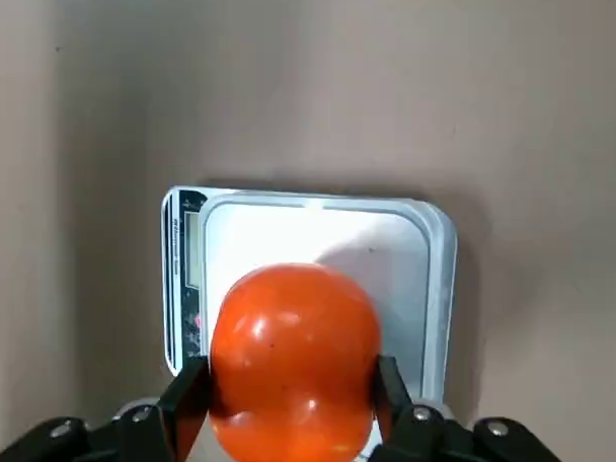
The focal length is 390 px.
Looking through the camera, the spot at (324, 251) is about 207 mm away.
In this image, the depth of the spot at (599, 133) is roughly 175 mm.
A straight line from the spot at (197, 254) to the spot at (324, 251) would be 105 mm long.
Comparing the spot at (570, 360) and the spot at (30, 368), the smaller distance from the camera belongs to the spot at (570, 360).
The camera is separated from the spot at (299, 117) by 246 mm.
